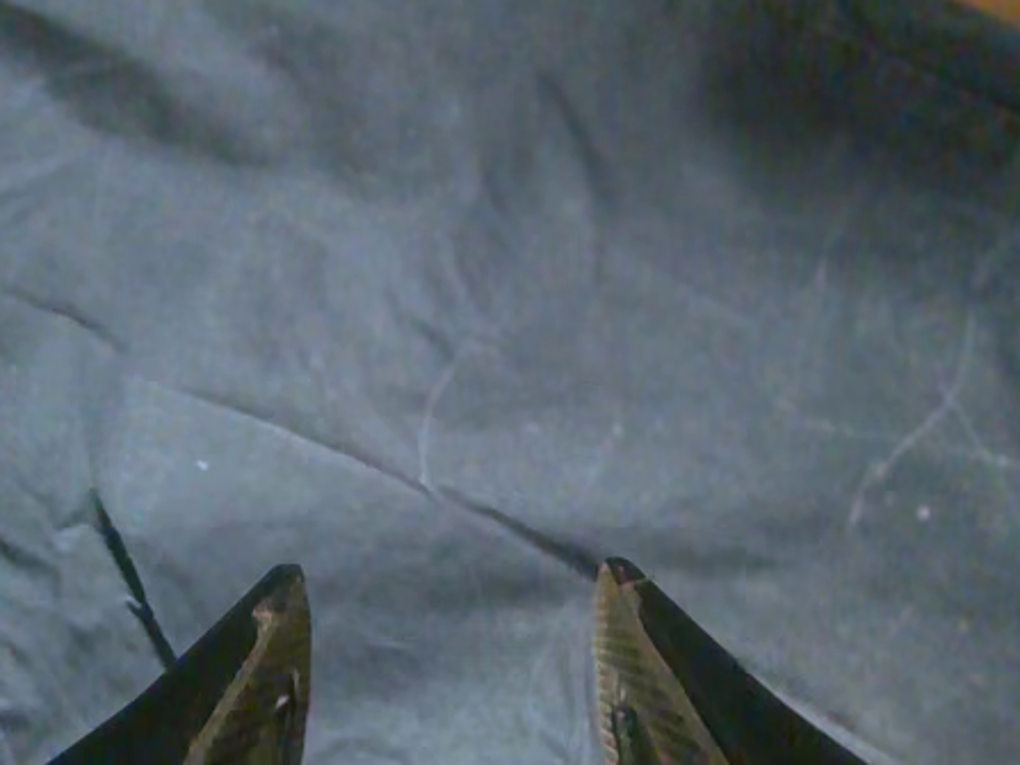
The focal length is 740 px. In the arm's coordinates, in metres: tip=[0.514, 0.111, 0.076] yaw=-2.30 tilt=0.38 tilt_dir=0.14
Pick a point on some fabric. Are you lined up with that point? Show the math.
Fabric: pixel (441, 266)
Where the gripper would land: (553, 434)
Offset right in the picture: about -0.028 m
Offset up in the picture: about 0.040 m
Picture right, in the arm's axes = (cos(yaw), sin(yaw)) = (cos(-2.30), sin(-2.30)) = (-0.666, -0.746)
Picture up, in the arm's axes = (-sin(yaw), cos(yaw)) = (0.746, -0.666)
Move = offset right * picture right + offset up * picture up = -0.028 * (-0.666, -0.746) + 0.040 * (0.746, -0.666) = (0.048, -0.006) m
Target = tip + move = (0.514, 0.111) + (0.048, -0.006) = (0.562, 0.105) m
Distance to move = sqrt(0.048^2 + (-0.006)^2) = 0.048 m
Lined up (within 0.02 m)? 0.048 >= 0.02, so no
